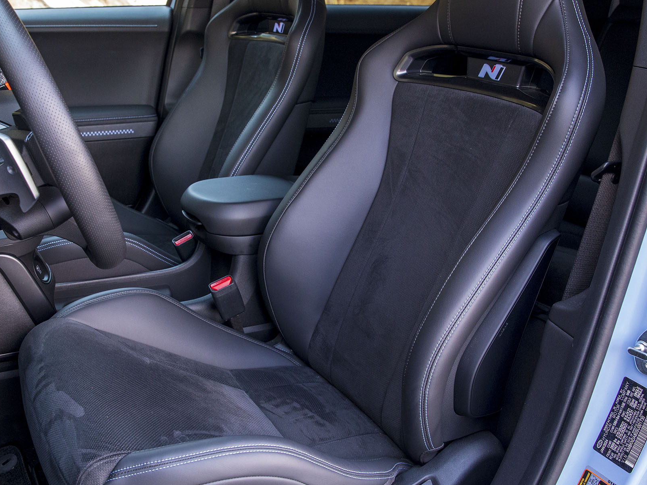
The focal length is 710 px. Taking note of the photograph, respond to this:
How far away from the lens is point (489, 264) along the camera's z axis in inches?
42.9

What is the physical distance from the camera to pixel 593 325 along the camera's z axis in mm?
944

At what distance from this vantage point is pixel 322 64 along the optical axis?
2736mm

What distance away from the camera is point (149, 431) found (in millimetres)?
1076

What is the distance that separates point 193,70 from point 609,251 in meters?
1.95

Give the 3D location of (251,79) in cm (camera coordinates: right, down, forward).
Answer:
(-22, -49, 212)

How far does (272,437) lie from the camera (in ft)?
3.39

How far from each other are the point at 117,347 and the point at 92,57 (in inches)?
59.7

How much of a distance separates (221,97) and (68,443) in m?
1.47

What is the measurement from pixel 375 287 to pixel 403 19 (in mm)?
1788

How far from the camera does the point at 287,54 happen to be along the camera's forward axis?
6.20ft

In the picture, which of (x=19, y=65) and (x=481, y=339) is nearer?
(x=19, y=65)

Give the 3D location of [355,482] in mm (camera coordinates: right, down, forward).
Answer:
(48, 374, 1106)

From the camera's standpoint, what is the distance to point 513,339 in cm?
118

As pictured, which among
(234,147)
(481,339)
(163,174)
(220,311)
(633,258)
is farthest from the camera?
(163,174)

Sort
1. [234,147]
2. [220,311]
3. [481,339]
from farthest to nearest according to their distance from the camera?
[234,147] → [220,311] → [481,339]

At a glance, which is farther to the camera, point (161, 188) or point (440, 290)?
point (161, 188)

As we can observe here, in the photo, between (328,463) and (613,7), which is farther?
(613,7)

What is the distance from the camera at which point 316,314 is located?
1.48 metres

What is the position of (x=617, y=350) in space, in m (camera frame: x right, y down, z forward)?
(0.37, 0.14, 0.93)

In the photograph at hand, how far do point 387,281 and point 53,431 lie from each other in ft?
2.10

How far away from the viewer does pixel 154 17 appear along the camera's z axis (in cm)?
256

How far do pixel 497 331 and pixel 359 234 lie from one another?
40cm
